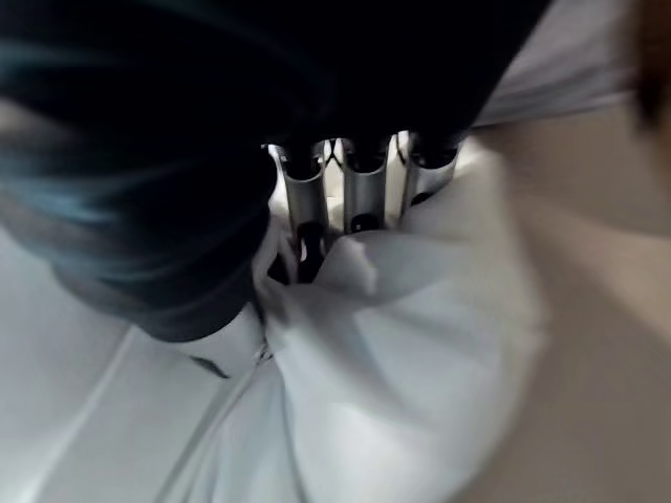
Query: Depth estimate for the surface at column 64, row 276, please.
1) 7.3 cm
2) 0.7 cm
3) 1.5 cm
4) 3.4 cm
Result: 1
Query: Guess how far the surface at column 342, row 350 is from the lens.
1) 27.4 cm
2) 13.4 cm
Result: 2
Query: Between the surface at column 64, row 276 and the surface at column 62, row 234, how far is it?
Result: 1.4 cm.
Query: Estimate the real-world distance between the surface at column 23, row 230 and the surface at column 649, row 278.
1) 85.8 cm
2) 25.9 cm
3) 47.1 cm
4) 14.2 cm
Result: 2
